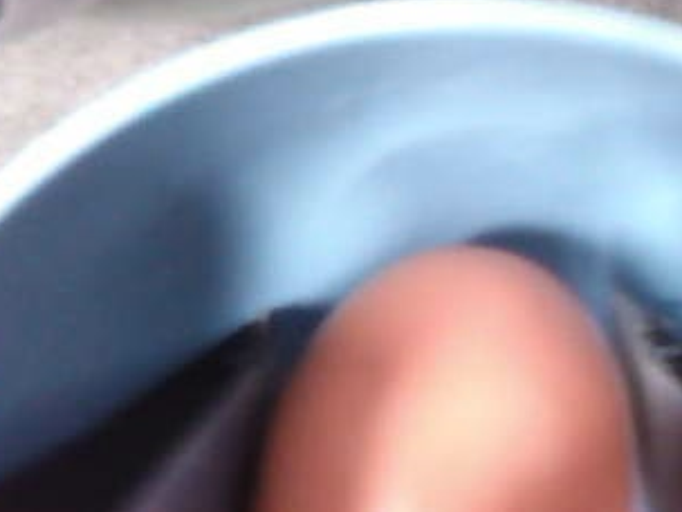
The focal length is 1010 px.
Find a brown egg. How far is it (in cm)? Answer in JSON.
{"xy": [447, 461], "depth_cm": 10.2}
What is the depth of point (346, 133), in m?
0.114
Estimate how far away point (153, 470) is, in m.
0.090
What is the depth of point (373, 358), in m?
0.110
